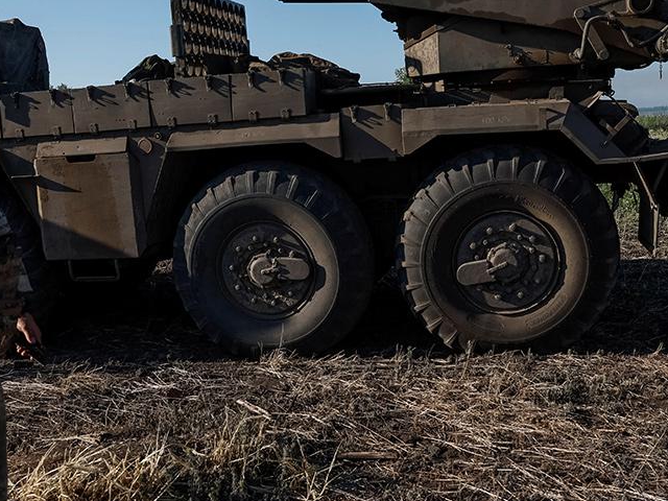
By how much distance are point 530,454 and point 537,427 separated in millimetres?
310

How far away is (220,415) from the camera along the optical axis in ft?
14.5

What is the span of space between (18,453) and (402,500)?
182 centimetres

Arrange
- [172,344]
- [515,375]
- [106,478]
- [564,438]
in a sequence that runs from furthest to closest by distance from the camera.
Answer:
1. [172,344]
2. [515,375]
3. [564,438]
4. [106,478]

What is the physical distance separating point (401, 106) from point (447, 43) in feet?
2.30

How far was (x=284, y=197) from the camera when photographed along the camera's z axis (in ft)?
17.4

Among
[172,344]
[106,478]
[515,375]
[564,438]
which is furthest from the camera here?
[172,344]

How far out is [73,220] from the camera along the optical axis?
5.60 meters

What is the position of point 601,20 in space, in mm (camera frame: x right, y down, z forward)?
(1671, -1436, 5357)

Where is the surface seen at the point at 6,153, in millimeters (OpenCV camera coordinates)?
(-2074, -612, 5608)

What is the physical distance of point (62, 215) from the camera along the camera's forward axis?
561 centimetres

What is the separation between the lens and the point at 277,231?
542cm

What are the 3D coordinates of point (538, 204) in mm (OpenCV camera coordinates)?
(1213, -276, 5104)

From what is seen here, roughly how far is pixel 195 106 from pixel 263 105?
43 centimetres

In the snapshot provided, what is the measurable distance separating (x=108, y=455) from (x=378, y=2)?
11.3ft

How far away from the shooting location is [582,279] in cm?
514

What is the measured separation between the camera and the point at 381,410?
4.47 m

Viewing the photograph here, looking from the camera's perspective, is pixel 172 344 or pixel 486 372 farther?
pixel 172 344

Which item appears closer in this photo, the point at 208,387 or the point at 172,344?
the point at 208,387

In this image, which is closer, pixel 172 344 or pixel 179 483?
pixel 179 483

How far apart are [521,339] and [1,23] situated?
4722mm

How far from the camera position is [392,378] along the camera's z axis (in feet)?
16.3

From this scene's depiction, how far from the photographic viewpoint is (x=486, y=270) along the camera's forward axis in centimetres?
520
